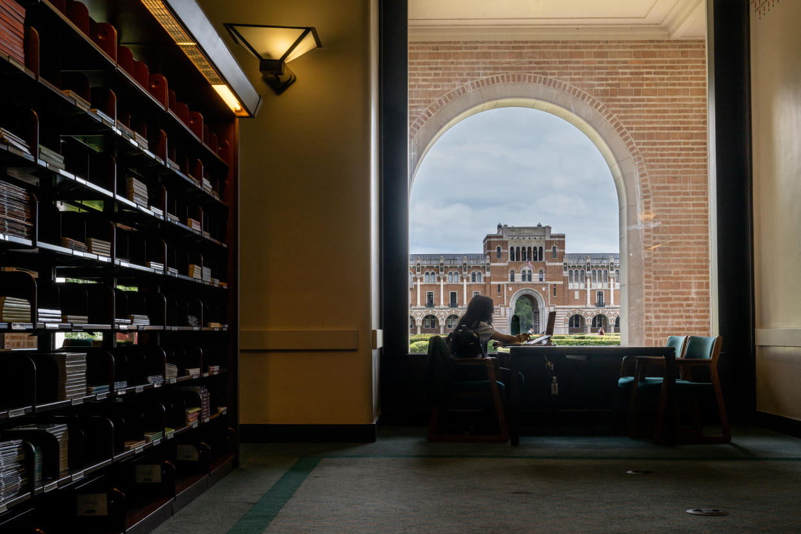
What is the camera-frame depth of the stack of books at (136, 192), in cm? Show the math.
Edges: (128, 177), (146, 207)
True size across the line of sight: about 15.4 cm
Size in the image = sqrt((146 - 128)^2 + (207 - 177)^2) = 35 px
Focal length: about 660 px
Depth = focal length * true size / size in the image = 660 * 15.4 / 35 = 290.4 cm
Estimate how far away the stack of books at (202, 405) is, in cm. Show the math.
Edges: (181, 386), (207, 420)
True size across the line of sight: about 24.5 cm
Size in the image = sqrt((207 - 181)^2 + (420 - 386)^2) = 43 px
Depth = focal length * true size / size in the image = 660 * 24.5 / 43 = 376.0 cm
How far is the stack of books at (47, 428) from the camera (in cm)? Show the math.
Edges: (13, 428), (67, 473)
True size across the line of sight: about 24.2 cm
Size in the image = sqrt((67 - 13)^2 + (473 - 428)^2) = 70 px
Depth = focal length * true size / size in the image = 660 * 24.2 / 70 = 228.2 cm
